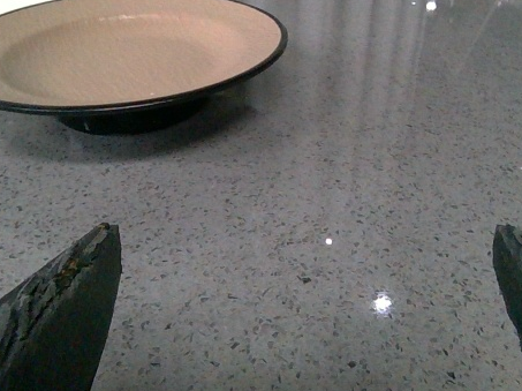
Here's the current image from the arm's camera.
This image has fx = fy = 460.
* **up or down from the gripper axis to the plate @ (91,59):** Down.
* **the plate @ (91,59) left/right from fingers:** 14 cm to the left.
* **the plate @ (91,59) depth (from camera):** 36 cm.
